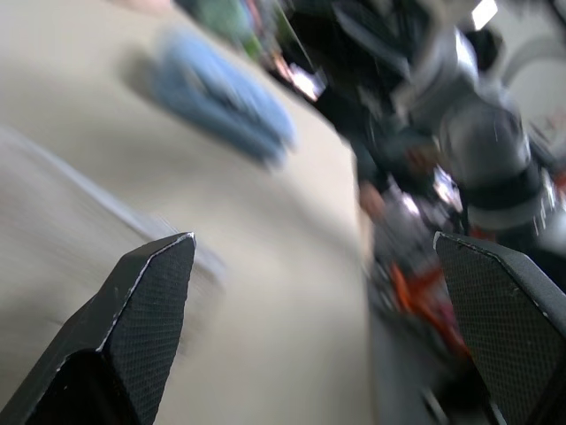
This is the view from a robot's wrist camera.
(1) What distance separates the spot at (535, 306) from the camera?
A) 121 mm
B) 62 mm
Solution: B) 62 mm
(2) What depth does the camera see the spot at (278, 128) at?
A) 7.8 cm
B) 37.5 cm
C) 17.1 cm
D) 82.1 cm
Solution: B) 37.5 cm
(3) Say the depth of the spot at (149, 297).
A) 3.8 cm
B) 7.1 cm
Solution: B) 7.1 cm
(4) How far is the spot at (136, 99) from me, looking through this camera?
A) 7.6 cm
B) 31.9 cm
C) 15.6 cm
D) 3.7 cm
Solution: B) 31.9 cm
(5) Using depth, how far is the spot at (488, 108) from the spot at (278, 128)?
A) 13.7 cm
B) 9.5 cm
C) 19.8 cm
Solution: C) 19.8 cm
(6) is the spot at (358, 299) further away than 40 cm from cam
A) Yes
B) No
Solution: B) No
